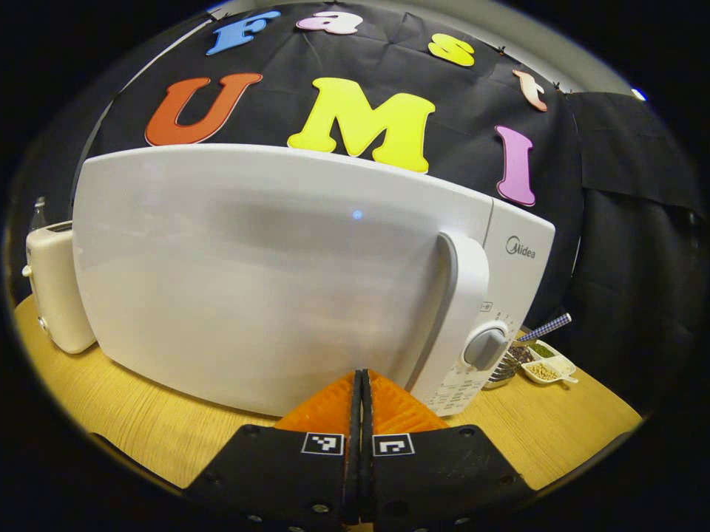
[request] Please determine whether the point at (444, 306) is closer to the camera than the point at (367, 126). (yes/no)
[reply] Yes.
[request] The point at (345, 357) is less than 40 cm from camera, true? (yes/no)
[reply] Yes.
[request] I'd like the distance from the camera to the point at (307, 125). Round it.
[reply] ~48 cm.
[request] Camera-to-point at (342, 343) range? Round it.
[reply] ~15 cm.
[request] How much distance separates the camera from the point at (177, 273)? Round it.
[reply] ~12 cm.
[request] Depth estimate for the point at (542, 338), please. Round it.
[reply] ~74 cm.
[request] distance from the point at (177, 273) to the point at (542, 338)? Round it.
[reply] ~117 cm.
